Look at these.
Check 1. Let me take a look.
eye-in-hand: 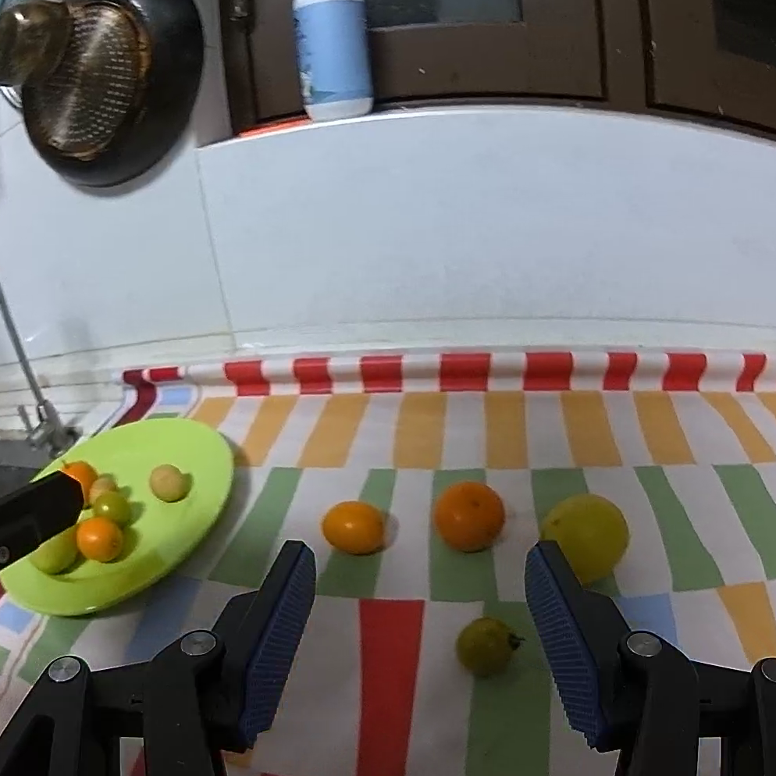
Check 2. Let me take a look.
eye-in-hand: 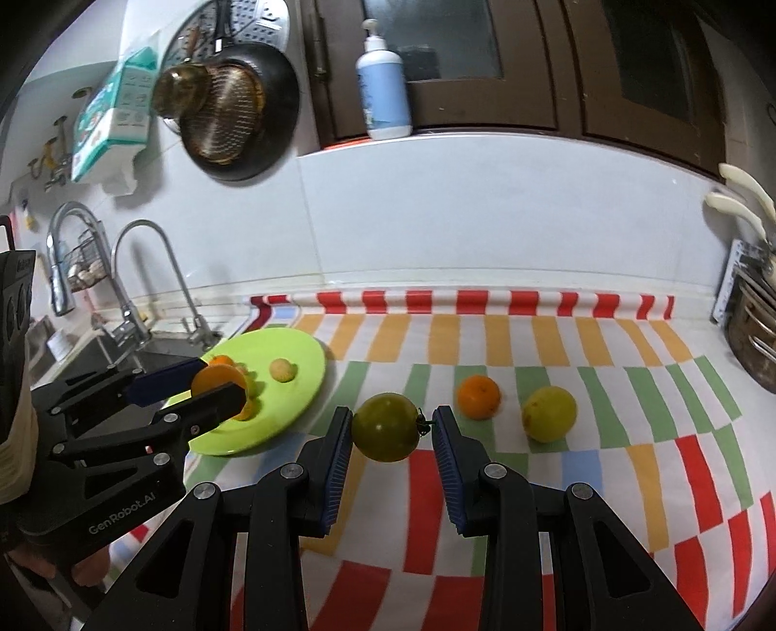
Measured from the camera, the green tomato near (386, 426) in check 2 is 10.6 cm away.
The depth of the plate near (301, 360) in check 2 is 35.9 cm.
